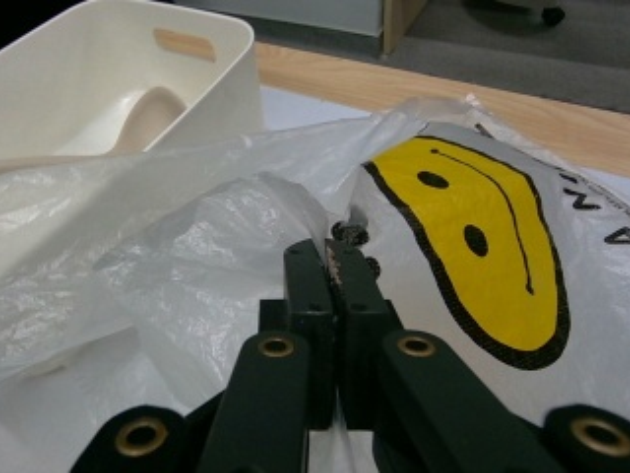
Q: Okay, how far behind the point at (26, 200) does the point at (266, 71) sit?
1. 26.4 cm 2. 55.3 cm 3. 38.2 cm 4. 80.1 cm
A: 1
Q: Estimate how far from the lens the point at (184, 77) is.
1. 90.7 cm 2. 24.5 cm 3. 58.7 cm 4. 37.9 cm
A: 4
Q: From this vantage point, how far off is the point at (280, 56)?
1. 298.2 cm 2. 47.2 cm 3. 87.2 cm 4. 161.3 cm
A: 2
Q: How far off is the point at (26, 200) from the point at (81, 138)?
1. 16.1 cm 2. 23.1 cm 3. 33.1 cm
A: 2
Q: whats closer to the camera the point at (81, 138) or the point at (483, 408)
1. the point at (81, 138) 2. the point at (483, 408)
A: 2
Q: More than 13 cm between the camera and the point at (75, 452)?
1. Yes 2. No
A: 1
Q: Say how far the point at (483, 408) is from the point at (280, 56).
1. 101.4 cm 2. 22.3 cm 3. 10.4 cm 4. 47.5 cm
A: 4
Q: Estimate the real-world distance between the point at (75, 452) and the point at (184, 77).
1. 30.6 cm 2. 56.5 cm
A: 1
